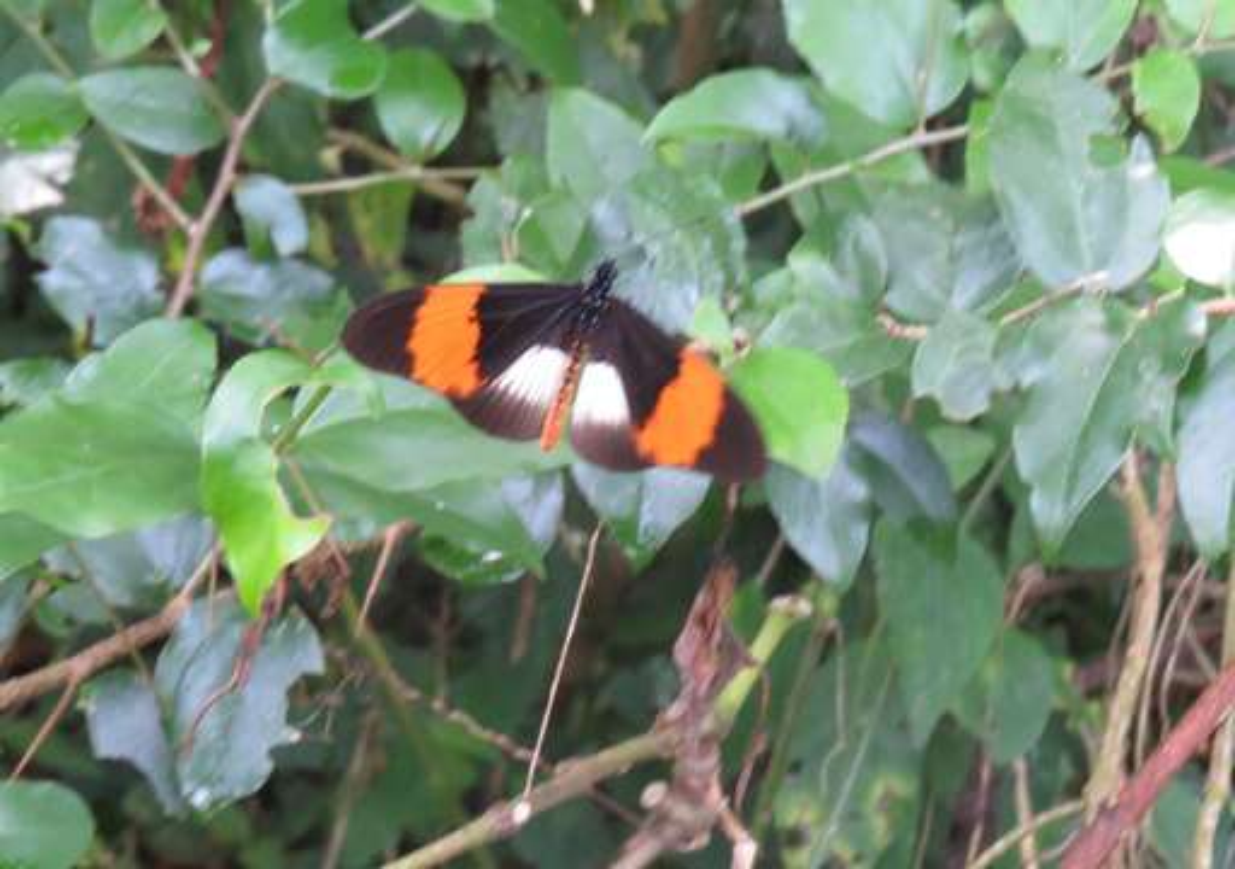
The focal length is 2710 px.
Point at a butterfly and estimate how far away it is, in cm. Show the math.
Position in the image: (565, 372)
Endpoints: (358, 310), (758, 435)
Size in the image = √((758 - 358)² + (435 - 310)²) = 419 px
True size ≈ 6.7 cm
Depth = focal length · true size / size in the image = 2710 · 6.7 / 419 = 43.3 cm
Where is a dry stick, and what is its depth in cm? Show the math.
Position in the image: (1139, 621)
Endpoints: (1091, 814), (1163, 467)
Size in the image = √((1163 - 1091)² + (814 - 467)²) = 354 px
True size ≈ 6.8 cm
Depth = focal length · true size / size in the image = 2710 · 6.8 / 354 = 52.1 cm
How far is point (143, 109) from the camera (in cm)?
55.6
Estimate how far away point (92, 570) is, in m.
0.492
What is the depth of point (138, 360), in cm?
46.8
